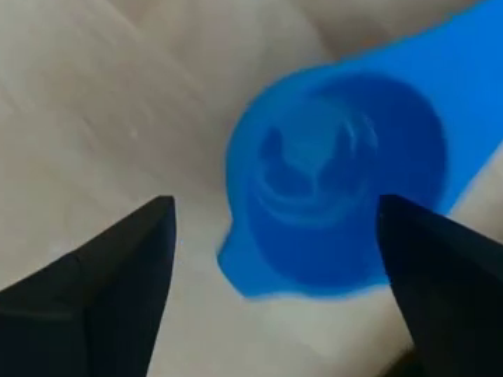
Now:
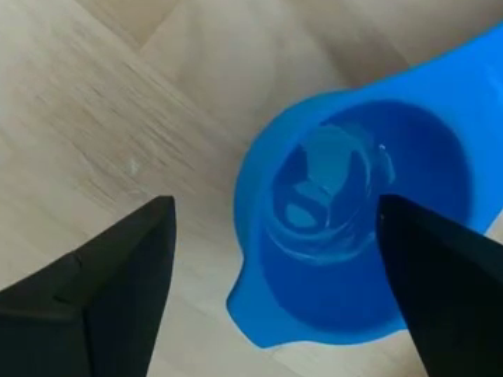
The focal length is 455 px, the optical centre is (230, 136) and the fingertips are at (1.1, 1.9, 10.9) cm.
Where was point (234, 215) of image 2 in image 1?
[226, 182]
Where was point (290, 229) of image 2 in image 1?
[278, 193]
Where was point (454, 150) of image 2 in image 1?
[433, 124]
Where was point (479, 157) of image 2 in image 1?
[456, 131]
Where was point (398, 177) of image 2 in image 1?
[380, 146]
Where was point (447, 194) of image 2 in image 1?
[424, 165]
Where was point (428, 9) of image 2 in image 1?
out of view
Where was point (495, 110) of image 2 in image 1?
[471, 83]
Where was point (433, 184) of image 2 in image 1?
[412, 155]
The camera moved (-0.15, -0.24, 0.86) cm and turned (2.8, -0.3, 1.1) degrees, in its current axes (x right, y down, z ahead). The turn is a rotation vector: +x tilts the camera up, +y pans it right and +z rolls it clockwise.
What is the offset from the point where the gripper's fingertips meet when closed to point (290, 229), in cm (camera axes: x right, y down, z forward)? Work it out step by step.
Same point in image 1: (278, 193)
Lens distortion: small
Corrected for the turn = (278, 193) rotated by (-2.8, 0.3, -1.1) degrees = (282, 215)
Disparity in y = 215 - 229 = -14 px
Pixels from centre = 215 - 136 = 79 px
Depth = (focal length · move down - pixels from centre · move ahead) / disparity = (455 · (-0.24) - 79 · 0.86) / (-14) = (-109.2 - 67.94) / (-14) = -177.14 / (-14) = 12.7 cm
Right of the camera = (x - centre x) · depth / focal length = (290 - 230) · 12.7 / 455 = 1.7 cm
Down from the camera = (y - centre y) · depth / focal length = (229 - 136) · 12.7 / 455 = 2.6 cm
Offset = (right, down, depth) - fingertips = (1.7, 2.6, 12.7) - (1.1, 1.9, 10.9) = (0.6, 0.7, 1.8) cm
Would the fingertips close on that exact spot? maybe
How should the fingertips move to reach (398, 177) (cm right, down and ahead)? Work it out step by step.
Same point in image 1: (380, 146)
Lens distortion: small
Corrected for the turn = (380, 146) rotated by (-2.8, 0.3, -1.1) degrees = (383, 165)
Disparity in x = 383 - 398 = -15 px
Pixels from centre = 383 - 230 = 153 px
Depth = (focal length · move right - pixels from centre · move ahead) / disparity = (455 · (-0.15) - 153 · 0.86) / (-15) = (-68.25 - 131.58) / (-15) = -199.83 / (-15) = 13.3 cm
Right of the camera = (x - centre x) · depth / focal length = (398 - 230) · 13.3 / 455 = 4.9 cm
Down from the camera = (y - centre y) · depth / focal length = (177 - 136) · 13.3 / 455 = 1.2 cm
Offset = (right, down, depth) - fingertips = (4.9, 1.2, 13.3) - (1.1, 1.9, 10.9) = (3.8, -0.7, 2.4) cm
Would the fingertips close on that exact spot? no
